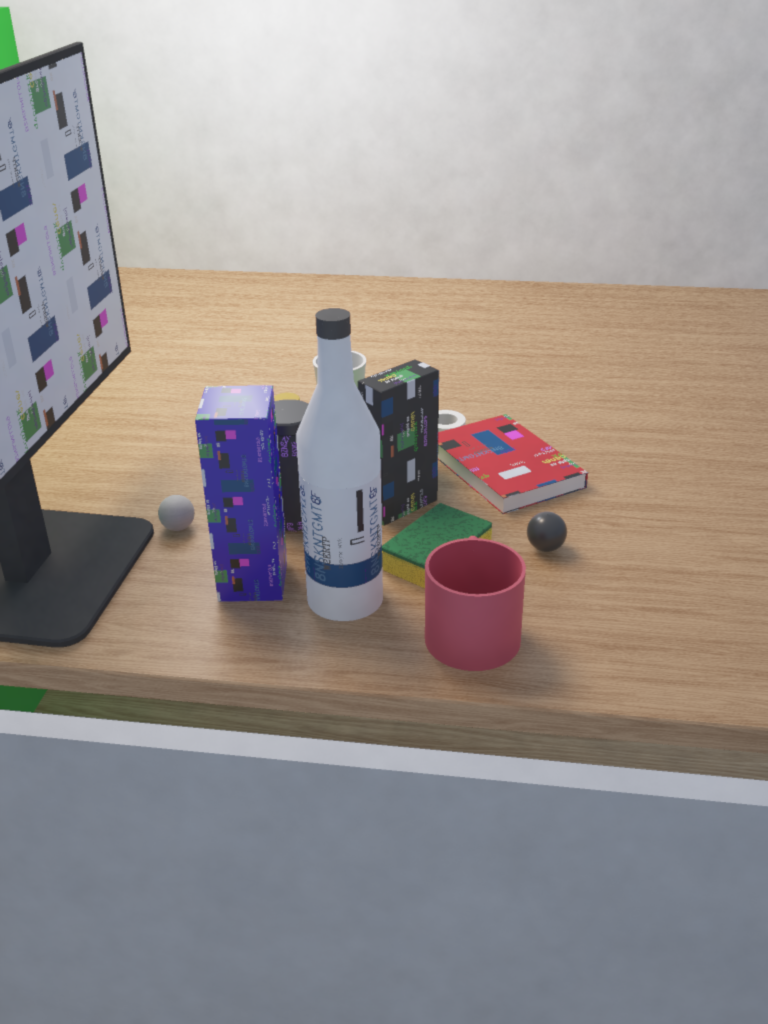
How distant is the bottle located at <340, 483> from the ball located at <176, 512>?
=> 273 millimetres
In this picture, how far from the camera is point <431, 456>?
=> 1165 millimetres
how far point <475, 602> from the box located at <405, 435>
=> 271 millimetres
